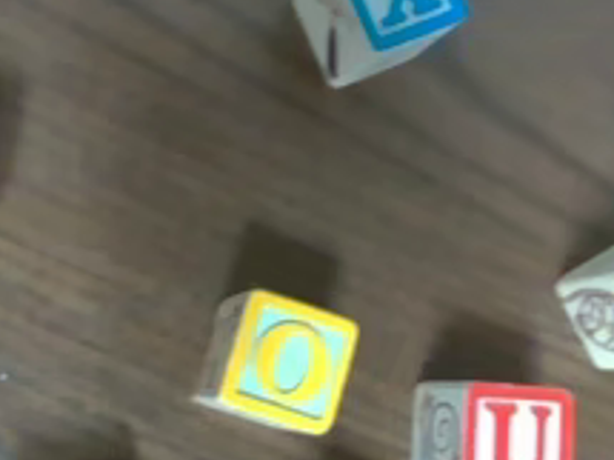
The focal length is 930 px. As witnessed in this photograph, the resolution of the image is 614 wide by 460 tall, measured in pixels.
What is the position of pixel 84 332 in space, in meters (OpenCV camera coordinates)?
(-0.060, 0.028, 0.243)

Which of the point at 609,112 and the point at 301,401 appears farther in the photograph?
the point at 609,112

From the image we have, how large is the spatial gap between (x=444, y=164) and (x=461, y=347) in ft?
0.17

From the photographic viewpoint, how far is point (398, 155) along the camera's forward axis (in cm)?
28.2

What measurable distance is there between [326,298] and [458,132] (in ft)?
0.21

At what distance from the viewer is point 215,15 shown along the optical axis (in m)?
0.27

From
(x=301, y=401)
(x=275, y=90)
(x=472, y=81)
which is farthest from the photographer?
(x=472, y=81)

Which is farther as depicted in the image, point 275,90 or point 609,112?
point 609,112

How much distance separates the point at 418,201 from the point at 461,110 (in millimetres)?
31

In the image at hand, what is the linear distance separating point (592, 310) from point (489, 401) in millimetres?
54

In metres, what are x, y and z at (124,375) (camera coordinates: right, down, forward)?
(-0.049, 0.039, 0.245)

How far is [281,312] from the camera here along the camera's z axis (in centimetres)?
23.0

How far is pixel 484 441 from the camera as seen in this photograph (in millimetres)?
244

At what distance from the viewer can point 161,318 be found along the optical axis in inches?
9.87

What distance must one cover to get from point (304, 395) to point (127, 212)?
0.07 m

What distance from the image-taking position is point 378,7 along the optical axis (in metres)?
0.25

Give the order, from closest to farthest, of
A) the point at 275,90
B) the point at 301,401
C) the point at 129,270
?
the point at 301,401
the point at 129,270
the point at 275,90

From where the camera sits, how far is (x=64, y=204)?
247 mm

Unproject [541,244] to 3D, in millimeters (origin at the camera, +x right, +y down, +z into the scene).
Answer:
(66, 5, 292)

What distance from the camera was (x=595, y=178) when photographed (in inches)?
11.89

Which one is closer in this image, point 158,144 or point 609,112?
point 158,144

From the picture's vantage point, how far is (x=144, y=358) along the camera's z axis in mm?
247

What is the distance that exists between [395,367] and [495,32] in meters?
0.10
